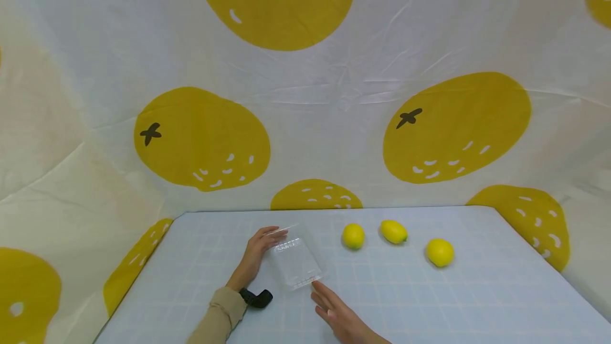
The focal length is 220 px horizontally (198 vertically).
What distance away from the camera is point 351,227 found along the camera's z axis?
593 millimetres

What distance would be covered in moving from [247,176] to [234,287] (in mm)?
309

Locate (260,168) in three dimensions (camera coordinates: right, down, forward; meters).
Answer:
(-0.128, -0.008, 0.623)

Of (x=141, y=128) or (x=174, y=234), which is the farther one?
(x=174, y=234)

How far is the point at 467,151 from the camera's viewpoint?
0.575 m

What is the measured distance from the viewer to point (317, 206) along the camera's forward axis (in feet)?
2.422

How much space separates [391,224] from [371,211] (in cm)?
9.7

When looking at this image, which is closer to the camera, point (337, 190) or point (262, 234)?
point (262, 234)

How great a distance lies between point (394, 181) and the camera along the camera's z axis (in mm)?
644

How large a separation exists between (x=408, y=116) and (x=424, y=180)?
24.0 cm

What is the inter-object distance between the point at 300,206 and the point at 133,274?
46.4 cm

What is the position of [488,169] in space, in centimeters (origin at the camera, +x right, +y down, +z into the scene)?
(51.1, -0.5, 61.9)

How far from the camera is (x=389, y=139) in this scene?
0.555 m

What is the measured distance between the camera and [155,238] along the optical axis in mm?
584

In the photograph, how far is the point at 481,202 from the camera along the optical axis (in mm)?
685

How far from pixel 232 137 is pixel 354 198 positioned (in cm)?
41.2

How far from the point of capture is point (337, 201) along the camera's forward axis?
717 millimetres

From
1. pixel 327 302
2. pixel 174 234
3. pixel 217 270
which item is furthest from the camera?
pixel 174 234

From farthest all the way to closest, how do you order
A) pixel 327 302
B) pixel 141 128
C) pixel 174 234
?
pixel 174 234 → pixel 141 128 → pixel 327 302

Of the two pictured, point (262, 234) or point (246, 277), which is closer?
point (246, 277)

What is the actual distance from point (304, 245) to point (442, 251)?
34.7 centimetres

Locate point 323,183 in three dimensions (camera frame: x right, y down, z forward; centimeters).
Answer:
(5.2, 4.2, 65.8)

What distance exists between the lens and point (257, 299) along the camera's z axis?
46.3 centimetres
